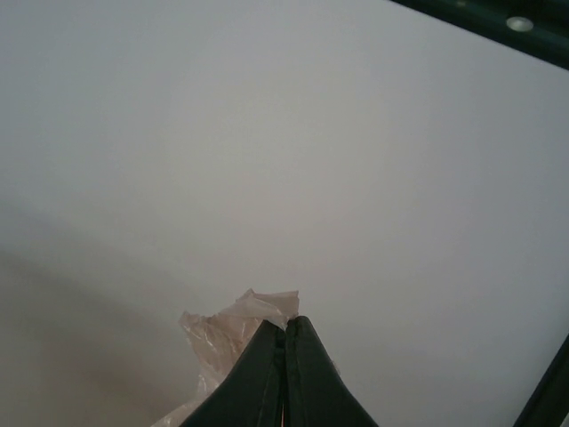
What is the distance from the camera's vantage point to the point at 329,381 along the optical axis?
2.34 inches

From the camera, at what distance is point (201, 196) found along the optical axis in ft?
1.63

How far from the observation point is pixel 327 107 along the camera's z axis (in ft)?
1.50

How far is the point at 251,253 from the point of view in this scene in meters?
0.50

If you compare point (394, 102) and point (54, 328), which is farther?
point (54, 328)

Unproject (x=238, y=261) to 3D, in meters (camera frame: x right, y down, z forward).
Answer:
(-0.066, 0.073, 0.508)

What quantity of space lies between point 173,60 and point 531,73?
0.46 metres

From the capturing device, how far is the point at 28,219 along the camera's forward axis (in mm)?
537

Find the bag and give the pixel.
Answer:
(259, 311)

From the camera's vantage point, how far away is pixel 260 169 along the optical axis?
482 mm

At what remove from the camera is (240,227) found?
1.638 ft

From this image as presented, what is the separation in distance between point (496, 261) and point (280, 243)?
0.30 m

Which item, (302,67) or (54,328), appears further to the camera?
(54,328)

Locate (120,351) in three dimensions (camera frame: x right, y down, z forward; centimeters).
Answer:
(-26.3, 22.5, 55.4)

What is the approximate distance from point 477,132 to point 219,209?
36.0 centimetres

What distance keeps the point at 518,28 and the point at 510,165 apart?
7.089 ft

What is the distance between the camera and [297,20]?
44.2cm

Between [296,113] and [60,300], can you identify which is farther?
[60,300]
